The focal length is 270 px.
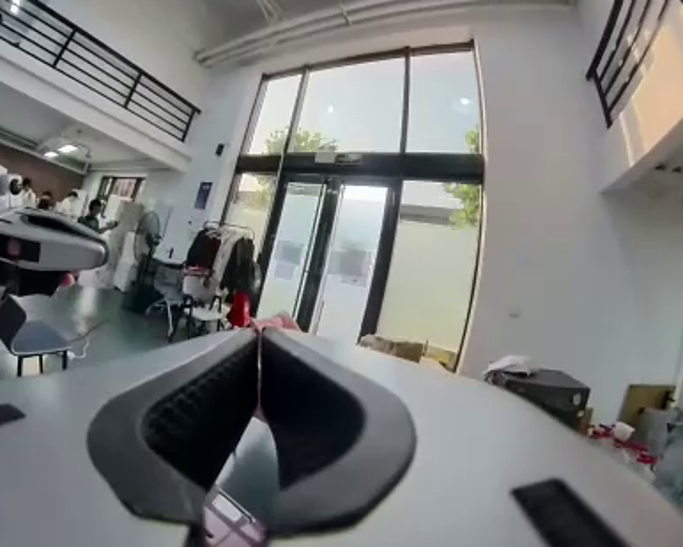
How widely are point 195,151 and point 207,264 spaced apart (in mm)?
2295

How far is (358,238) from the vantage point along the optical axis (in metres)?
3.236

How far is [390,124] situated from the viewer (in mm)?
3170

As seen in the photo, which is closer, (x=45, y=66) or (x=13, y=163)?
(x=45, y=66)

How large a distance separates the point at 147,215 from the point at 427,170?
400.3cm

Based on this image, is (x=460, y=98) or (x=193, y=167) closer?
(x=460, y=98)

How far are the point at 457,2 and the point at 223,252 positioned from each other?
4451mm

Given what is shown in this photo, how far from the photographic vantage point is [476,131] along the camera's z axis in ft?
9.294

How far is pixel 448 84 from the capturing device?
9.646 ft

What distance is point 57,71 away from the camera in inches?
58.94

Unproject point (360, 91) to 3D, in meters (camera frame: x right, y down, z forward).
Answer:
(0.400, -2.542, 3.329)

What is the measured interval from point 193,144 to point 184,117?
59.1cm

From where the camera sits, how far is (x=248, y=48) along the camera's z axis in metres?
3.332

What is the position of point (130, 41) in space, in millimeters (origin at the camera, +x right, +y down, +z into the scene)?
(-3210, -3601, 2292)

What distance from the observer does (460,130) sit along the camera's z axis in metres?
2.896

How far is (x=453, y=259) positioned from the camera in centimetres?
290.9

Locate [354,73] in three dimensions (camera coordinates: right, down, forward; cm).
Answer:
(36.5, -292.4, 337.0)

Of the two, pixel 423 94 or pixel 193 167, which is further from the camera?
pixel 193 167

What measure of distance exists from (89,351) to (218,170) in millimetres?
3132

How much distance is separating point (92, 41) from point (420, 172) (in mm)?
4997

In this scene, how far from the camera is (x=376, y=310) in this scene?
310.8 centimetres
